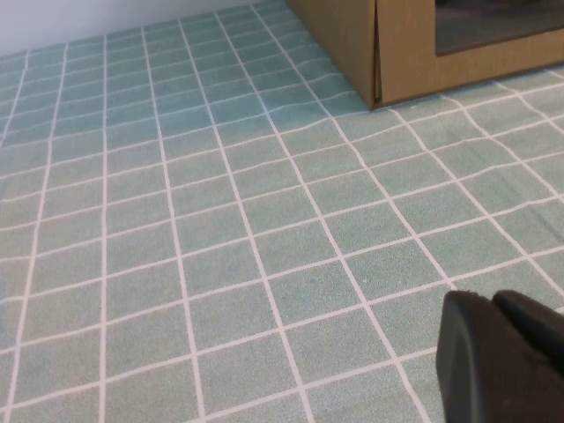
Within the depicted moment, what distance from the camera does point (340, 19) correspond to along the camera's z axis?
463 mm

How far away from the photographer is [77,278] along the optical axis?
0.334m

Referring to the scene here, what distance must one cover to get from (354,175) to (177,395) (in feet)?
0.638

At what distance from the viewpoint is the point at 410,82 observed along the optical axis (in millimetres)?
428

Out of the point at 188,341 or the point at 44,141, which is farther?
the point at 44,141

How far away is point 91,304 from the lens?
316 mm

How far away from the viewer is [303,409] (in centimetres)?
24.6

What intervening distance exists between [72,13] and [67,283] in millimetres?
444

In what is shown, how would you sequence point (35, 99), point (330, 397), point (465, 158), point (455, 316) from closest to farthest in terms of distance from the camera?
point (455, 316) → point (330, 397) → point (465, 158) → point (35, 99)

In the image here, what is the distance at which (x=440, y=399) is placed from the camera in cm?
24.1

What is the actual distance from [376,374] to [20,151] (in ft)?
1.214

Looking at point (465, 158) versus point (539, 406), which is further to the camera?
point (465, 158)

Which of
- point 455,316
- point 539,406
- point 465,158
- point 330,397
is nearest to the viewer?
point 539,406

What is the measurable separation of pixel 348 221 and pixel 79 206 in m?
0.197

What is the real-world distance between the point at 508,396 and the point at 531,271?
0.791ft

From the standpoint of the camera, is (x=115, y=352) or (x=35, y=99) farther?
(x=35, y=99)

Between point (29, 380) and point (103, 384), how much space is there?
1.65 inches

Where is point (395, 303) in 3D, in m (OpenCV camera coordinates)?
(0.063, 0.045, 0.286)

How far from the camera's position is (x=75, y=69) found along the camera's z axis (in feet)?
1.955

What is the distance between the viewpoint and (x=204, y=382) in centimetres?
26.3

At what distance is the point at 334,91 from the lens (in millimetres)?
476

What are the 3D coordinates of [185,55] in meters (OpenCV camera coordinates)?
(-0.099, -0.177, 0.583)

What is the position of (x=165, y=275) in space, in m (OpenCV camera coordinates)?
(-0.068, 0.035, 0.326)
